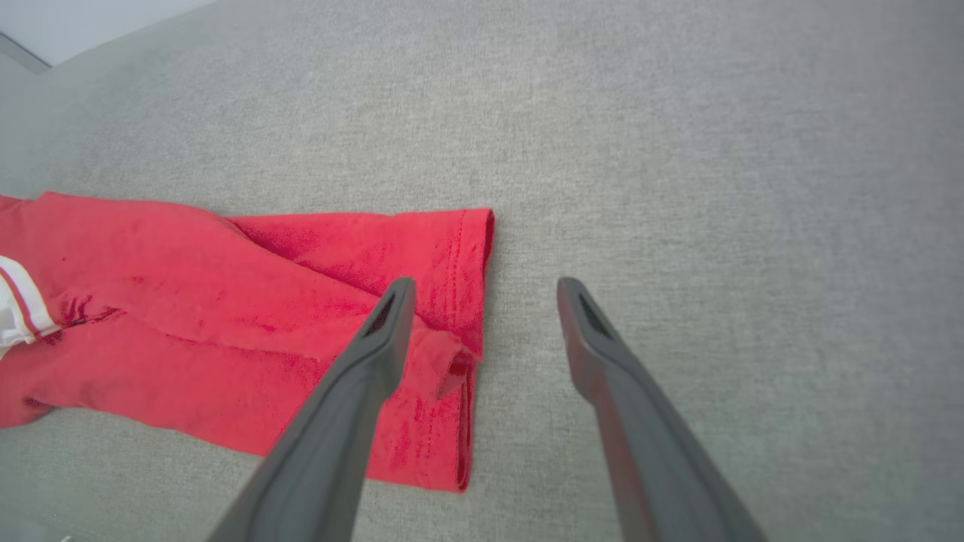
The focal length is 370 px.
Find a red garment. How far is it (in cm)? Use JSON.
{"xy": [208, 307], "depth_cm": 19.3}
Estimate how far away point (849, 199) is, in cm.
15.5
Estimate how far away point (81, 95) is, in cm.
37.2
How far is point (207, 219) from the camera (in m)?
0.207
